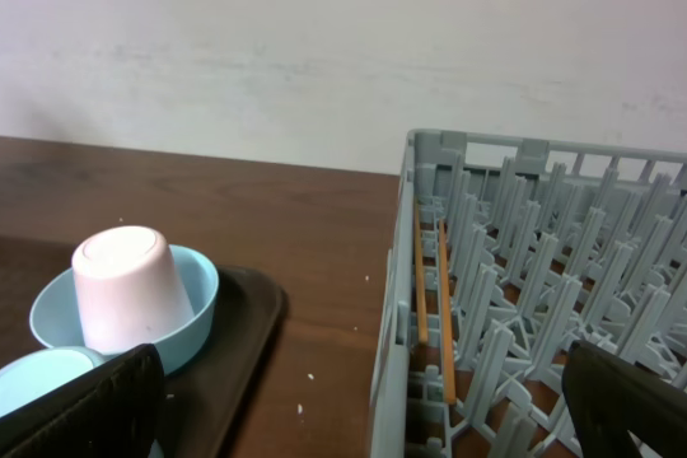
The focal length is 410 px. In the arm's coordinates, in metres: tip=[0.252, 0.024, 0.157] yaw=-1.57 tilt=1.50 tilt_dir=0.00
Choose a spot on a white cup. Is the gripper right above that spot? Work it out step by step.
White cup: at (130, 288)
Where the gripper would land: below the picture
Error right in the picture ≈ -0.135 m
Error up in the picture ≈ 0.133 m
Picture right, in the arm's axes = (cos(yaw), sin(yaw)) = (cos(-1.57), sin(-1.57)) = (0.001, -1.000)
Picture up, in the arm's axes = (-sin(yaw), cos(yaw)) = (1.000, 0.001)
Move = error right · picture right + error up · picture up = -0.135 · (0.001, -1.000) + 0.133 · (1.000, 0.001) = (0.133, 0.135) m
New position = tip + move = (0.252, 0.024) + (0.133, 0.135) = (0.385, 0.159) m
Length of the move = √(0.133² + 0.135²) = 0.190 m
Lined up (within 0.02 m)? 0.190 ≥ 0.02, so no
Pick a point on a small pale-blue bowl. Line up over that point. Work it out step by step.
Small pale-blue bowl: at (54, 313)
Where the gripper would land: below the picture
Error right in the picture ≈ -0.201 m
Error up in the picture ≈ 0.145 m
Picture right, in the arm's axes = (cos(yaw), sin(yaw)) = (cos(-1.57), sin(-1.57)) = (0.001, -1.000)
Picture up, in the arm's axes = (-sin(yaw), cos(yaw)) = (1.000, 0.001)
Move = error right · picture right + error up · picture up = -0.201 · (0.001, -1.000) + 0.145 · (1.000, 0.001) = (0.145, 0.201) m
New position = tip + move = (0.252, 0.024) + (0.145, 0.201) = (0.397, 0.225) m
Length of the move = √(0.145² + 0.201²) = 0.248 m
Lined up before moving (within 0.02 m)? 0.248 ≥ 0.02, so no
